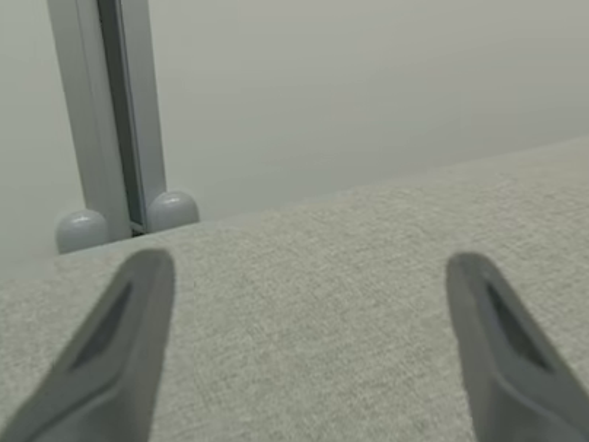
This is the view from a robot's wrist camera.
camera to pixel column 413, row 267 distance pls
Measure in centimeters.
Around 23.8cm.

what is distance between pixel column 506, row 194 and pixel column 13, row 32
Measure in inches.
approx 13.5in

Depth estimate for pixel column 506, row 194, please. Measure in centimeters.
Looks like 28.9cm.

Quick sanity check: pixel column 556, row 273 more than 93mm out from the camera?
yes

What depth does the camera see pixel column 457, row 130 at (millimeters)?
Looks like 646mm.

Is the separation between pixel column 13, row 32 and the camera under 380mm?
no

